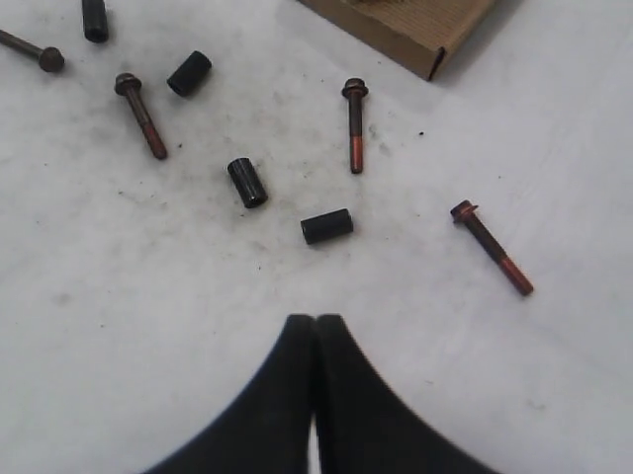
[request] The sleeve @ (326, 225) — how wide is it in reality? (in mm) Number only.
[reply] 17
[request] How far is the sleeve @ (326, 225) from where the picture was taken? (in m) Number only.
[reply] 0.335
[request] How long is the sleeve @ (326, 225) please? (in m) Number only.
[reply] 0.035
